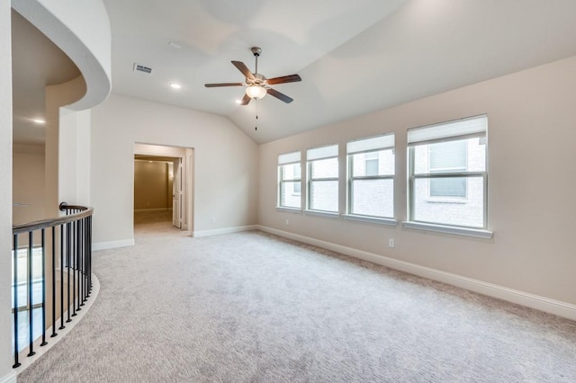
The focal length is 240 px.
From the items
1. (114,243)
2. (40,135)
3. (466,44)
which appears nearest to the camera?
(466,44)

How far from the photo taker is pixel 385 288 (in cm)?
304

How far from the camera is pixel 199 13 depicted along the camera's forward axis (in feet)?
8.65

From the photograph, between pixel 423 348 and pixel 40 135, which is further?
pixel 40 135

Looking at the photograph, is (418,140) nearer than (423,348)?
No

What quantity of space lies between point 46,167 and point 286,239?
444cm

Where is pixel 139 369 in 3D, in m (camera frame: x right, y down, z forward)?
(-1.03, 1.23, 1.67)

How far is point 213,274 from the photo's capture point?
3.46 meters

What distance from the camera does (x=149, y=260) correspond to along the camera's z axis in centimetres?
409

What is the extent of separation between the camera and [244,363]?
1.73 metres

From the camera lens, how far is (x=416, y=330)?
2.15 metres

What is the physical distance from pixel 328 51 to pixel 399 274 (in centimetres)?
335

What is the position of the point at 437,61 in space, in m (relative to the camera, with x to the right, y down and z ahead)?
(1.81, -1.57, 2.91)

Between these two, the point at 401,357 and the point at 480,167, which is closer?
the point at 401,357

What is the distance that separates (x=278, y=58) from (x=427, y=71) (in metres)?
2.02

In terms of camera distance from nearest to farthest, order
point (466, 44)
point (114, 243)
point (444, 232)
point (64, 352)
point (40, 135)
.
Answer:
point (64, 352), point (466, 44), point (444, 232), point (114, 243), point (40, 135)

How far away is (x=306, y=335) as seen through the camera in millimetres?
2059

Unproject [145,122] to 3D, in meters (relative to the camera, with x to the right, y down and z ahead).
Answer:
(-3.10, -1.50, 5.23)

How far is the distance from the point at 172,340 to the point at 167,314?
1.57 ft

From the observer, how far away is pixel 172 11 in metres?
2.61

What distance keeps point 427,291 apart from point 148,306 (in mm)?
3205

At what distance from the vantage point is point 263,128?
6.12 metres

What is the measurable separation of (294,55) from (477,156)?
2.78 m
